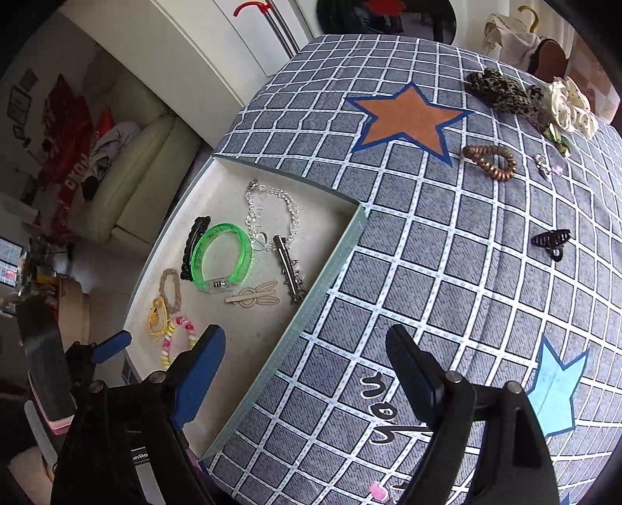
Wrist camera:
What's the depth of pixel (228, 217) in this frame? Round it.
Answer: 10 inches
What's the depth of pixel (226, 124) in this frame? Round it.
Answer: 30 inches
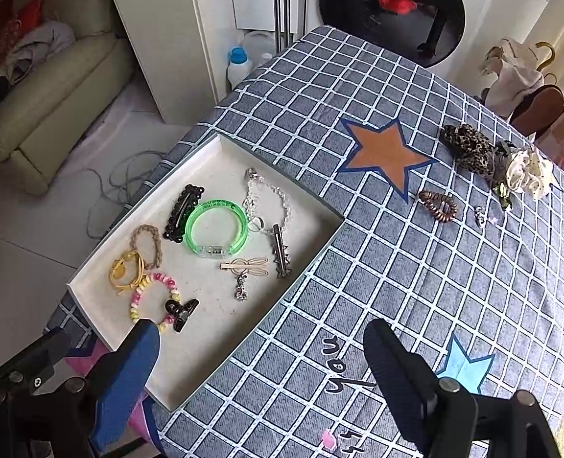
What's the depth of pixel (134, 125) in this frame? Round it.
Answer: 45 inches
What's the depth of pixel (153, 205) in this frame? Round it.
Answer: 15 inches
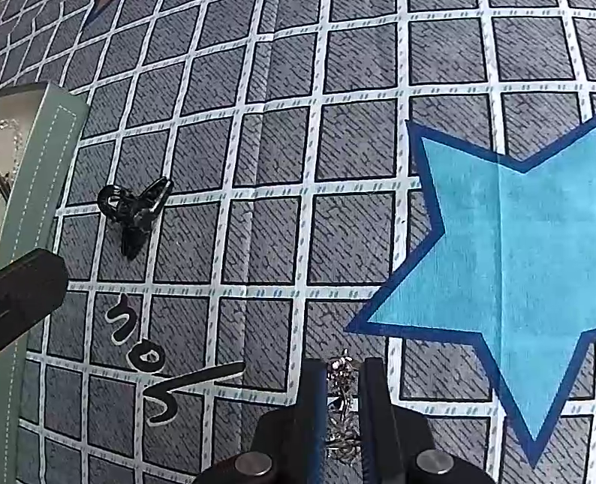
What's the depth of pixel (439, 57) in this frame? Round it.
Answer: 7 inches
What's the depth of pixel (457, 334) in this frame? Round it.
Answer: 6 inches
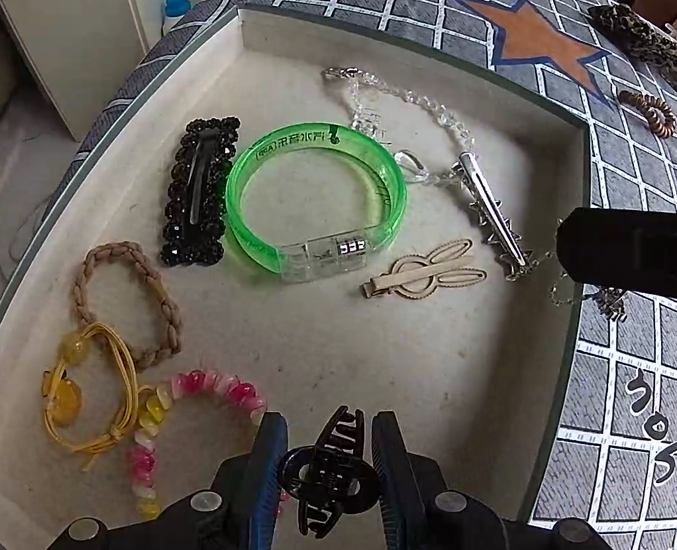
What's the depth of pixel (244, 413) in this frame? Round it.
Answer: 6 inches
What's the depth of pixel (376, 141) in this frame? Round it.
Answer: 8 inches
